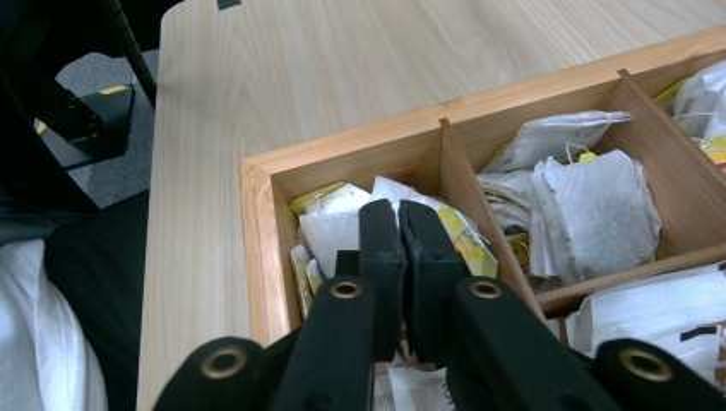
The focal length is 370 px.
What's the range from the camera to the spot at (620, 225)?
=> 0.119 m.
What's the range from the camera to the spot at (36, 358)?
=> 0.216 m.
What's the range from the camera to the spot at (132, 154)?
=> 1.141 m.
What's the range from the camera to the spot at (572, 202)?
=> 0.109 m.
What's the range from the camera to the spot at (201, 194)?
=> 0.235 m.
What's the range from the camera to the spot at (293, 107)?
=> 0.262 m.
